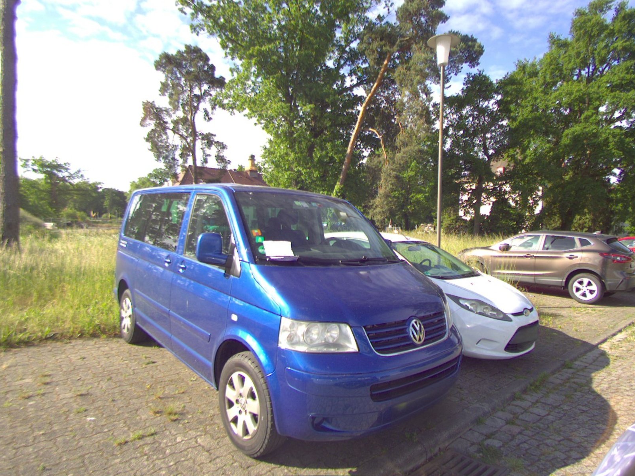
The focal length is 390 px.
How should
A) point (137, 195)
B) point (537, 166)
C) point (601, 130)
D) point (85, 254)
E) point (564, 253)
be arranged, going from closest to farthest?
point (137, 195) → point (85, 254) → point (564, 253) → point (537, 166) → point (601, 130)

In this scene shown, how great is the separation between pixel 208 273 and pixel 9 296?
4.52 m

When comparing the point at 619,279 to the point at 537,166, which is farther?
the point at 537,166

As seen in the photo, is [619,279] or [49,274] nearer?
[49,274]

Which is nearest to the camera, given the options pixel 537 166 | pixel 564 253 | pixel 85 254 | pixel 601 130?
pixel 85 254

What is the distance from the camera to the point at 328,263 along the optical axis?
2.98 m

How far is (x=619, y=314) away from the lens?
7578 millimetres

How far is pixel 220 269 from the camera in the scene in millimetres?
3099

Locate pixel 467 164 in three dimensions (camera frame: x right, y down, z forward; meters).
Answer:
(14.27, -6.73, 37.10)

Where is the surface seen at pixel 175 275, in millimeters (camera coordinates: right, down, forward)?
(-1364, 343, 3804)

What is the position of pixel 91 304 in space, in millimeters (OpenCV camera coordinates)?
(-3209, 917, 5671)

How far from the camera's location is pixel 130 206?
17.5 ft

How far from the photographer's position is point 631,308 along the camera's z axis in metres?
8.19

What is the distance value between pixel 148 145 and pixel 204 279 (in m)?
46.9

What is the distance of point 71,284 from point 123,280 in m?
1.92

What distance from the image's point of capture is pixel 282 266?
2777mm

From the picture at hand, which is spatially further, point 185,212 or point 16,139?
point 16,139

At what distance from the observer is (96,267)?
646cm

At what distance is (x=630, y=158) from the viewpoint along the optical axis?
138 feet

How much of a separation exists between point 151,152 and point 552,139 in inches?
1893

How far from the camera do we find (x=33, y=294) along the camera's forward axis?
21.8 ft

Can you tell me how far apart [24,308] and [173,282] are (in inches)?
153

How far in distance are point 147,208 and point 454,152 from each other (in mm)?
37133
